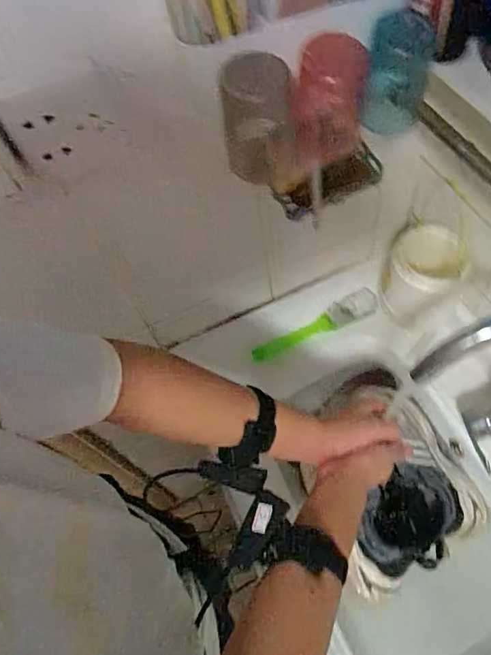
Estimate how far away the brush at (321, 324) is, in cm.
83.4
